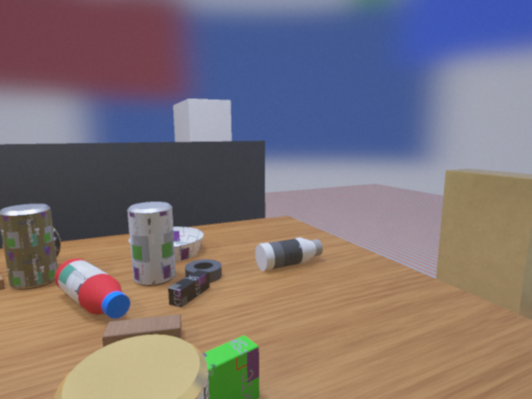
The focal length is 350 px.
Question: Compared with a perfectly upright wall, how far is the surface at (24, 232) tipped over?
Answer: Approx. 0 degrees

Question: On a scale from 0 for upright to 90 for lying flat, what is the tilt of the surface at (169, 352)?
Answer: Approx. 90 degrees

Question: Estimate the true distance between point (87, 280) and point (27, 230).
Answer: Approx. 15.1 centimeters

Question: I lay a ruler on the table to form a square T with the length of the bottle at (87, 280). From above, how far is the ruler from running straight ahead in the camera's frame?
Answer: Approx. 42 degrees

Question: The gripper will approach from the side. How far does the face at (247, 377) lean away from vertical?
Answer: Approx. 0 degrees

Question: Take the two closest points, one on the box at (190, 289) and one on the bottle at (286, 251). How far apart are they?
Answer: Approx. 10.0 centimeters

